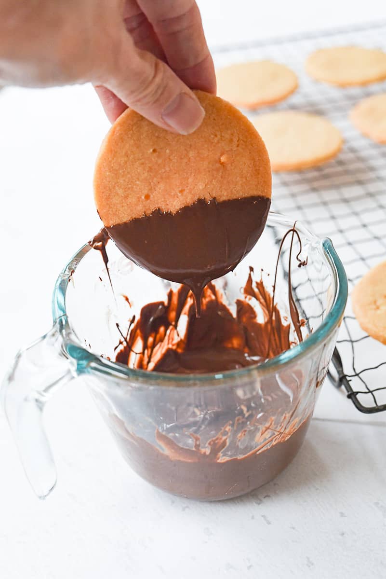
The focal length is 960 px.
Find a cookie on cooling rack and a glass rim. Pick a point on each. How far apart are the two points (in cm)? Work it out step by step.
Cookie on cooling rack: at (298, 139), depth: about 62.3 cm
Glass rim: at (223, 376), depth: about 35.8 cm
Offset in the image plane: about 14.1 cm
Depth offset = 62.3 - 35.8 = 26.5 cm
Total distance = sqrt(offset in the image plane^2 + depth offset^2) = sqrt(14.1^2 + 26.5^2) = 30.0 cm
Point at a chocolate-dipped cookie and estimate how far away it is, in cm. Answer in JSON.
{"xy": [184, 193], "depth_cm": 40.5}
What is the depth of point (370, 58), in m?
0.711
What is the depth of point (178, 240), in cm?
41.1
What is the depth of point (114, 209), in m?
0.407
